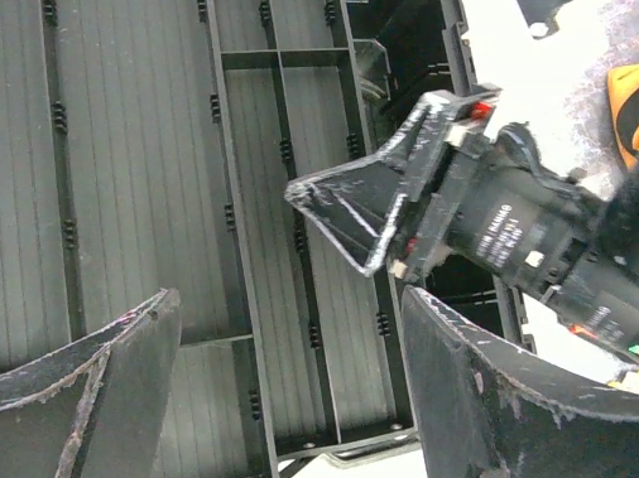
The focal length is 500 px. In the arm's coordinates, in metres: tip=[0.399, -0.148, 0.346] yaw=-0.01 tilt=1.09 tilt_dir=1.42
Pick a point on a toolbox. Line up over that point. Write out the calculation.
Toolbox: pixel (135, 88)
Spot straight below the gripper: (223, 323)
Error right in the image ≈ -0.058 m
Error up in the image ≈ 0.140 m
Image right, in the arm's axes = (cos(yaw), sin(yaw)) = (cos(-0.01), sin(-0.01)) = (1.000, -0.010)
Image up, in the arm's axes = (-sin(yaw), cos(yaw)) = (0.010, 1.000)
Move = error right · image right + error up · image up = -0.058 · (1.000, -0.010) + 0.140 · (0.010, 1.000) = (-0.057, 0.141) m
New position = tip + move = (0.399, -0.148) + (-0.057, 0.141) = (0.342, -0.007) m
Length of the move = √((-0.057)² + 0.141²) = 0.152 m
Lined up before moving (within 0.02 m)? 0.152 ≥ 0.02, so no
